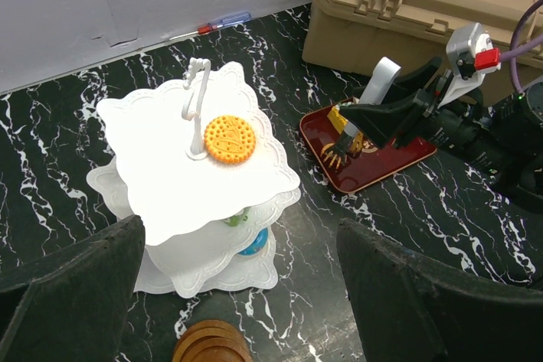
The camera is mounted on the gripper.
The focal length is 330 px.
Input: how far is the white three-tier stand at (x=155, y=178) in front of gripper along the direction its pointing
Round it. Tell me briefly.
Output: About 4 in, forward only.
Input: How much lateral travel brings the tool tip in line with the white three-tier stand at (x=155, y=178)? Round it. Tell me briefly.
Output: Maybe 3 in to the left.
